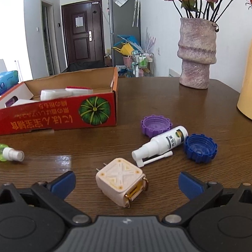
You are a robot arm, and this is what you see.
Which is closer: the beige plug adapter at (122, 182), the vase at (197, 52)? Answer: That's the beige plug adapter.
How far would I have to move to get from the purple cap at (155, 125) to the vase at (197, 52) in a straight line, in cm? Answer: Approximately 31.4 cm.
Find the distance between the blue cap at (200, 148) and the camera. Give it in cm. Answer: Approximately 23.0 cm.
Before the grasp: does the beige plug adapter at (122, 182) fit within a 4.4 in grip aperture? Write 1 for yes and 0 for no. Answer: 1
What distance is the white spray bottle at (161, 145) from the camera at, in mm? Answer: The white spray bottle at (161, 145) sits about 219 mm away.
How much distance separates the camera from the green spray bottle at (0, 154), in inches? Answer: The camera is 8.2 in from the green spray bottle at (0, 154).
